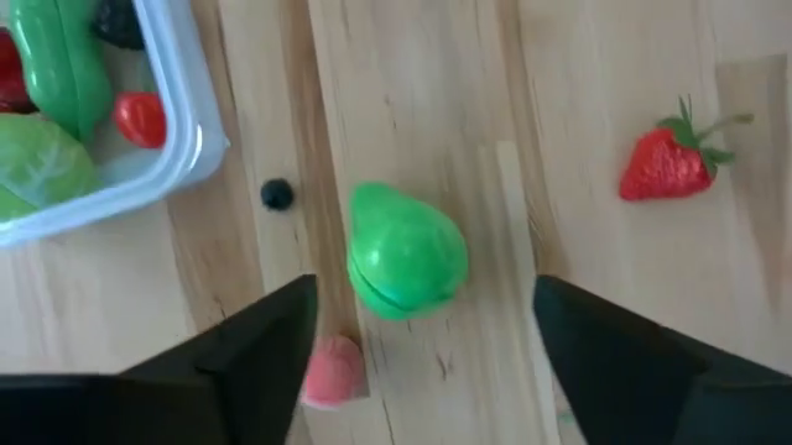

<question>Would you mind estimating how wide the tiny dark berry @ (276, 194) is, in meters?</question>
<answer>Approximately 0.015 meters.</answer>
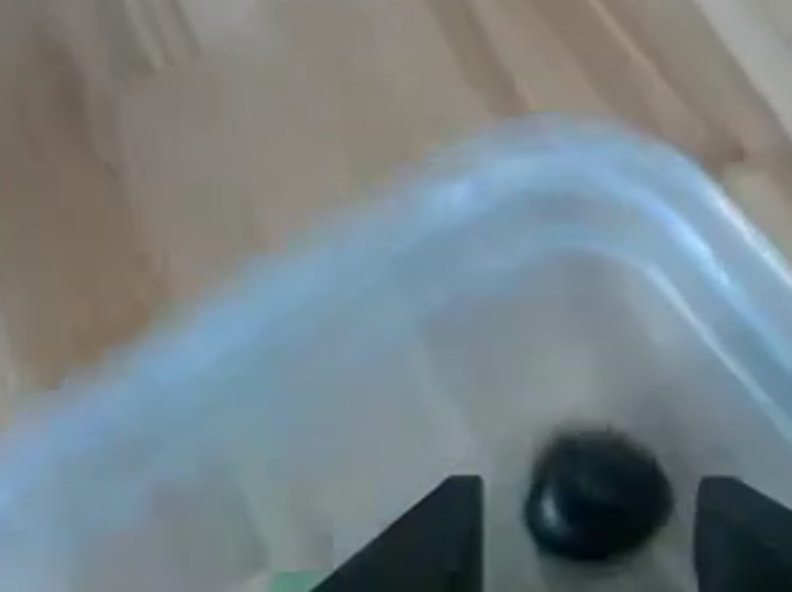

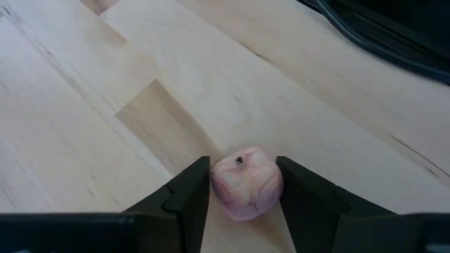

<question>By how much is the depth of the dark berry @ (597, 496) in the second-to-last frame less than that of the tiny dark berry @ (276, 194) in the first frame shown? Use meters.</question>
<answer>0.027 meters.</answer>
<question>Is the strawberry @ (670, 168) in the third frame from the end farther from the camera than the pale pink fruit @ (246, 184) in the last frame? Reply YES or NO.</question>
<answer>YES.</answer>
